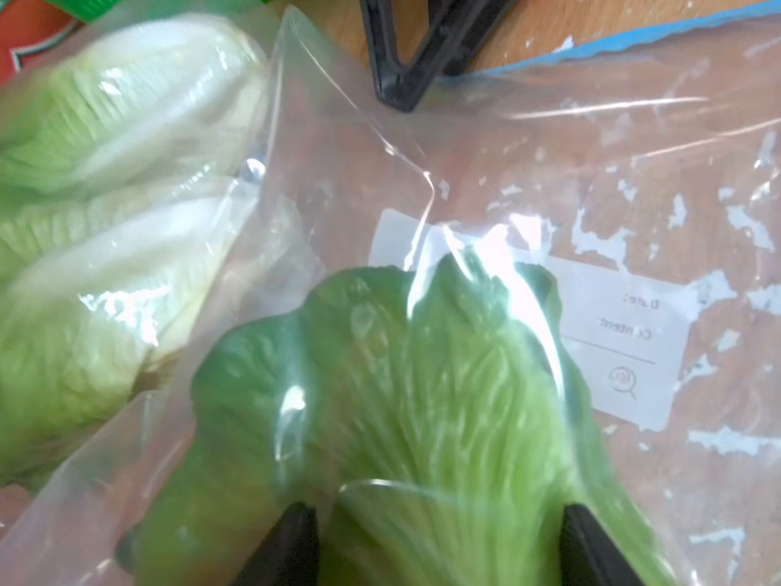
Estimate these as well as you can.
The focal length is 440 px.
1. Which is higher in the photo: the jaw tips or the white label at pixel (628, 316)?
the white label at pixel (628, 316)
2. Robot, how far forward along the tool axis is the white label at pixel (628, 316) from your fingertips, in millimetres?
82 mm
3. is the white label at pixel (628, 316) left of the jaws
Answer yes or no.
no
